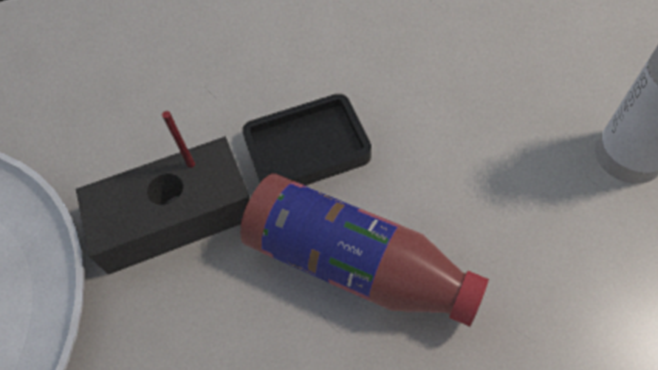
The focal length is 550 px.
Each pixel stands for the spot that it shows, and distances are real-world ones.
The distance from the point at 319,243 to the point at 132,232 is 121 mm.
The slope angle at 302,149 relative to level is 0 deg.
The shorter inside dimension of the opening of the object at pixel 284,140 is 49 mm.
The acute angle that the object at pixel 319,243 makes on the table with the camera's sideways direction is 26 deg.
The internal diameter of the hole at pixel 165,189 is 24 mm.
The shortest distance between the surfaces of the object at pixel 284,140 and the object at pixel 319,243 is 6 mm.
